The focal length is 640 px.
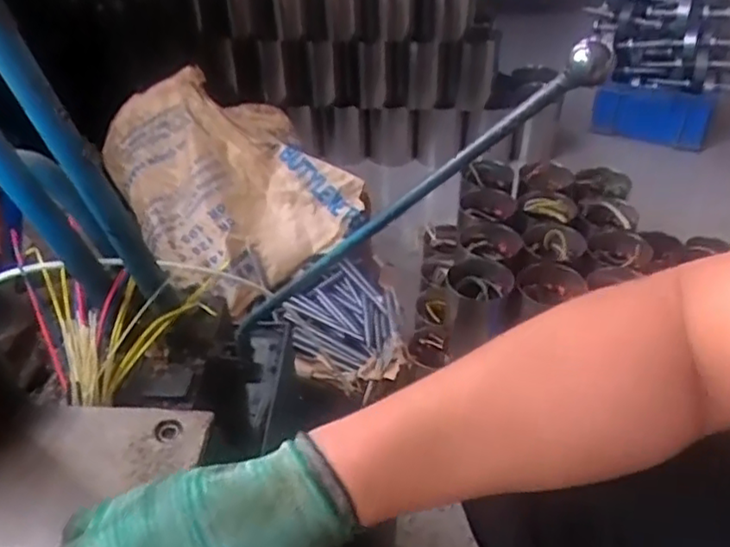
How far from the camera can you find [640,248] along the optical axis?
3.093 ft

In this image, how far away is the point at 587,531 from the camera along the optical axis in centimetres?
45.6

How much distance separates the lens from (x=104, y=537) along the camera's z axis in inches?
12.25

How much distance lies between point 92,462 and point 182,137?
725 millimetres

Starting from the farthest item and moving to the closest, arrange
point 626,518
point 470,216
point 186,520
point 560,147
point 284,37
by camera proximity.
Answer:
point 560,147
point 284,37
point 470,216
point 626,518
point 186,520

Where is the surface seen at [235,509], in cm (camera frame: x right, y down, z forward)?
(-6.4, 11.6, 31.6)

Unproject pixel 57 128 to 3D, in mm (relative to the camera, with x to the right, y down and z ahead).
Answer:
(-235, -111, 493)

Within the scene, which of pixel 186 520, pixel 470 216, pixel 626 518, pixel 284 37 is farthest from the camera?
pixel 284 37

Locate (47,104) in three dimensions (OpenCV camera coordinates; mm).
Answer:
(-238, -126, 481)

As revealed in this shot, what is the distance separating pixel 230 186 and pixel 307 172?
13.0 cm

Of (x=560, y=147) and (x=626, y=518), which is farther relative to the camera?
(x=560, y=147)

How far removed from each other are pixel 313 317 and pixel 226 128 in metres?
0.346

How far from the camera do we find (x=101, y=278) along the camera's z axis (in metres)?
0.615

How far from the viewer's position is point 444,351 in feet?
3.302

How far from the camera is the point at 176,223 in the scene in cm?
103.5

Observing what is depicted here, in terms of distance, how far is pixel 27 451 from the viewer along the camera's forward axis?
46.7cm

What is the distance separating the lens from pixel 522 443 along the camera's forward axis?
0.352 m

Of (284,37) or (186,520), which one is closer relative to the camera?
(186,520)

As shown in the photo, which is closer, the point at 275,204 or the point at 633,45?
the point at 275,204

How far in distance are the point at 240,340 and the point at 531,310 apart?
427mm

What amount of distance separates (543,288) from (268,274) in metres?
0.438

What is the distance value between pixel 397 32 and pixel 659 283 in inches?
49.78

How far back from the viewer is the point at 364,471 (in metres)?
0.332
